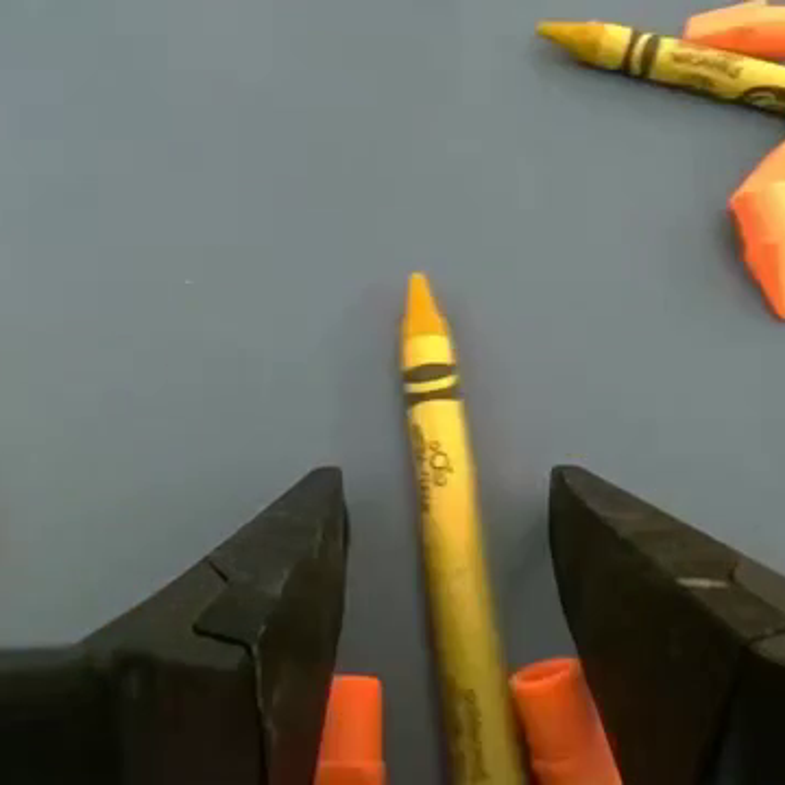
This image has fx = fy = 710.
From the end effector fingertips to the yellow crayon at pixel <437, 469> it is 0.7 centimeters.
